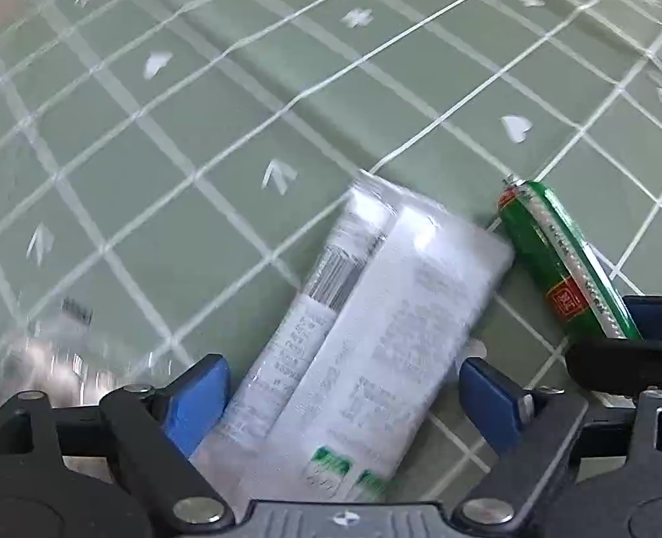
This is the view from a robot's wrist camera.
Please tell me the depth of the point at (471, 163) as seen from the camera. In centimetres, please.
It's roughly 18.7 cm from the lens.

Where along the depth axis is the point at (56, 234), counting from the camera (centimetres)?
It's roughly 17.9 cm from the lens.

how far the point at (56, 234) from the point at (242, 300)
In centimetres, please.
Looks like 8.6 cm.

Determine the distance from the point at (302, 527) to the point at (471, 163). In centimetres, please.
roughly 16.2 cm

